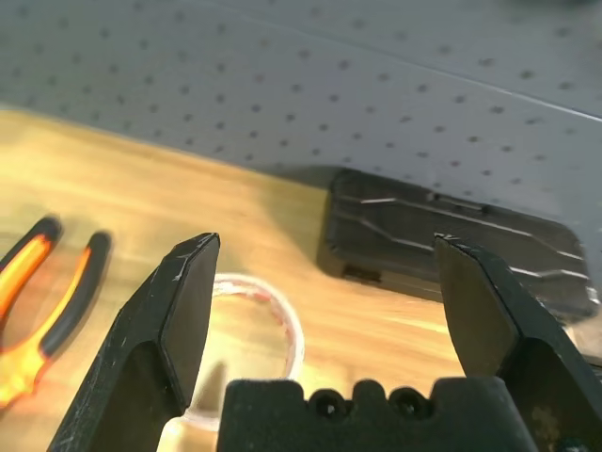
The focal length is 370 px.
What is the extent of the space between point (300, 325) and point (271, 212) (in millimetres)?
89

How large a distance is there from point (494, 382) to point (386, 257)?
0.603 ft

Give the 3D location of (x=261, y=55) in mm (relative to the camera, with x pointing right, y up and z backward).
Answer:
(-20, 100, -220)

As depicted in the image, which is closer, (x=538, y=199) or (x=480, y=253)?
(x=480, y=253)

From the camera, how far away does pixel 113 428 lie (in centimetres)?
6.5

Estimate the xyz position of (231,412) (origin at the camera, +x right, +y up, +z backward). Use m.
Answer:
(-0.010, -0.029, -0.056)

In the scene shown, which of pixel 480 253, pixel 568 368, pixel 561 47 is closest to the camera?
pixel 568 368

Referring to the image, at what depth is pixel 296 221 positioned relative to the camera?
0.922 feet

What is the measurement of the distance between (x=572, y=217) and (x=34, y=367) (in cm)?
37.0

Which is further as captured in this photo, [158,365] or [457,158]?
[457,158]

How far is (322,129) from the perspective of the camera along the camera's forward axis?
0.26 meters

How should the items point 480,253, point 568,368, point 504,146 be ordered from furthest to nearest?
point 504,146 → point 480,253 → point 568,368

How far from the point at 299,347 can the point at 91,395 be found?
170mm

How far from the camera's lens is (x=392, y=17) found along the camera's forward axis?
0.19 m

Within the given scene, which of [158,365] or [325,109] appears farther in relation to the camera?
[325,109]

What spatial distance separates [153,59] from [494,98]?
0.21m

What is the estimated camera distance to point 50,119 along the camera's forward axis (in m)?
0.29

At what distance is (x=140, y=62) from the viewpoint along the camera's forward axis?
238 millimetres

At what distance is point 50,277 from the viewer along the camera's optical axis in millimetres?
226

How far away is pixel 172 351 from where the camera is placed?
82 millimetres

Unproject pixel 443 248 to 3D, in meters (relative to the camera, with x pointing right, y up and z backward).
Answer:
(0.047, -0.008, -0.117)

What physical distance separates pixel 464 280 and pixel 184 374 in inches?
3.05

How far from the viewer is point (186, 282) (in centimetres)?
9.4
